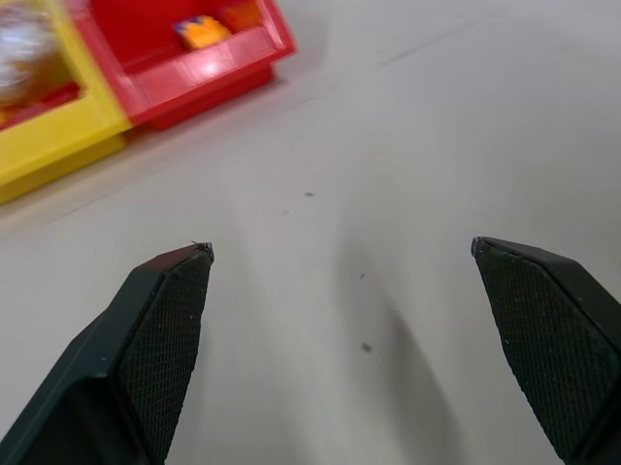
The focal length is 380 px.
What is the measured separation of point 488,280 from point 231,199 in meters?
0.145

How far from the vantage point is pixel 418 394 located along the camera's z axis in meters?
0.126

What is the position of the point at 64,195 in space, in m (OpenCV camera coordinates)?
(-0.147, -0.023, 0.228)

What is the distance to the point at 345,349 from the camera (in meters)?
0.140

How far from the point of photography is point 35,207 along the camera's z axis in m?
0.223

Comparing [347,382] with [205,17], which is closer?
[347,382]

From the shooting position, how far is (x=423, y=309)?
145 mm

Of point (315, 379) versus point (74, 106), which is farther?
point (74, 106)

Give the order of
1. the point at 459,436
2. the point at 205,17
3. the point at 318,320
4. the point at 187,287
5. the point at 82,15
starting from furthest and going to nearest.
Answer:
the point at 205,17
the point at 82,15
the point at 318,320
the point at 459,436
the point at 187,287

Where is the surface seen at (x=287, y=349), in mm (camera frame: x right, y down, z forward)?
(-8, 43, 143)

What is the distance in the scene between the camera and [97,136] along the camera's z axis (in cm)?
21.1

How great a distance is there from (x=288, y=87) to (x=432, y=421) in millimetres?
227

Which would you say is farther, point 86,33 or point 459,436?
point 86,33

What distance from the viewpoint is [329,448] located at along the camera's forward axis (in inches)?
4.70

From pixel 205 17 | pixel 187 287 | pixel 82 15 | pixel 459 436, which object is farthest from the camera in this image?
pixel 205 17

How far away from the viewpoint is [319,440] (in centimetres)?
12.1

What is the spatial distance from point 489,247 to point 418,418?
6.2cm

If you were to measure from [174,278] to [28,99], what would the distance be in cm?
24.5

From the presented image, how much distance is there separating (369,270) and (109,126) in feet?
0.533

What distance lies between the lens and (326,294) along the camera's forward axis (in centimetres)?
15.6

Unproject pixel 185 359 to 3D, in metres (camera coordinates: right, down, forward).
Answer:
(-0.026, 0.027, 0.080)

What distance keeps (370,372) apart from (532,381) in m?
0.064

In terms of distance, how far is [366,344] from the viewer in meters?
0.140
